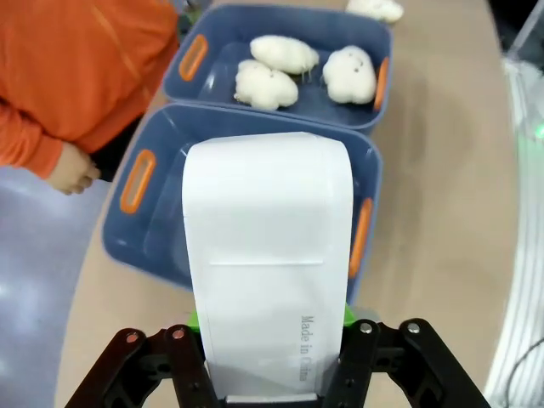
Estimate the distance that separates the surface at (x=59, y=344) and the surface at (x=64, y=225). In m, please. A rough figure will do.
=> 0.7 meters.
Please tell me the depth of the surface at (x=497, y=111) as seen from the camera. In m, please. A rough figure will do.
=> 0.4 meters.
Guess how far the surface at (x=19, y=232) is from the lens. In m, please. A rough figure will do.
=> 1.5 meters.
